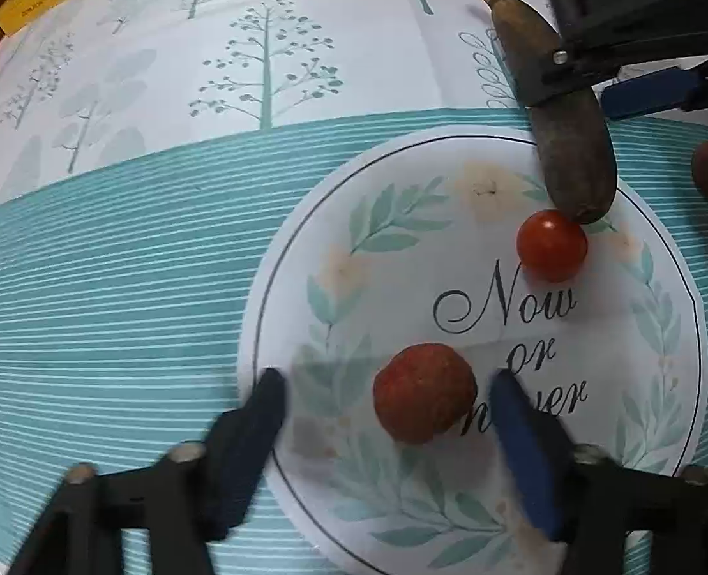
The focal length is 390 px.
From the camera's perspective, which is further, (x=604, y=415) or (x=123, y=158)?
(x=123, y=158)

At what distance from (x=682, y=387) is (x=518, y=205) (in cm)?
11.0

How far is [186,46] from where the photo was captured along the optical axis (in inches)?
8.01

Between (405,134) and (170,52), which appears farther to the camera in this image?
(170,52)

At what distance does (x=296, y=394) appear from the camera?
0.135 meters

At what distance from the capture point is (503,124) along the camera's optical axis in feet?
0.541

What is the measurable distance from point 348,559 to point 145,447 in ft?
0.290

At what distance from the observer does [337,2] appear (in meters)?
0.205

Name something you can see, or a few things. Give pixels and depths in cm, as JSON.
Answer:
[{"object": "dark overripe banana", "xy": [561, 125], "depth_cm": 12.5}, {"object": "rough red round fruit", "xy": [424, 392], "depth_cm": 10.7}, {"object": "cherry tomato", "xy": [552, 246], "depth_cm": 12.3}]

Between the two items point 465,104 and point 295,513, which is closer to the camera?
point 295,513

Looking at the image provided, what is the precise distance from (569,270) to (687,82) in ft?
0.345

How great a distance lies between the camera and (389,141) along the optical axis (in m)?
0.165

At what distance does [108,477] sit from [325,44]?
0.720 ft

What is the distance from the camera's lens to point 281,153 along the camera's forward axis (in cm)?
16.7

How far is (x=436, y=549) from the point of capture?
0.114 meters

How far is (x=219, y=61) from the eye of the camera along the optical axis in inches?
7.62

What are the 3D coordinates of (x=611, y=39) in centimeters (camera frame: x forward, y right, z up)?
(7.9, 7.4, 7.3)

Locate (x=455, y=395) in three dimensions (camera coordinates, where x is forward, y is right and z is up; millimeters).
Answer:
(110, 29, -32)
